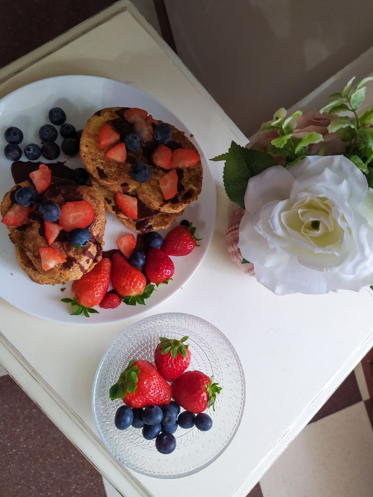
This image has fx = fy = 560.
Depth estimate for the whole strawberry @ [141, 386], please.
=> 0.481 metres
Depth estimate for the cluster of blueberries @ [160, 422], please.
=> 0.487 metres
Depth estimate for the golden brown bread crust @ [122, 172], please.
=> 0.543 metres
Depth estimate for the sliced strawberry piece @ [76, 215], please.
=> 0.512 metres
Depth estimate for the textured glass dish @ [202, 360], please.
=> 0.527 metres
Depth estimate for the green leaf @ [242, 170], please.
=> 0.415 metres
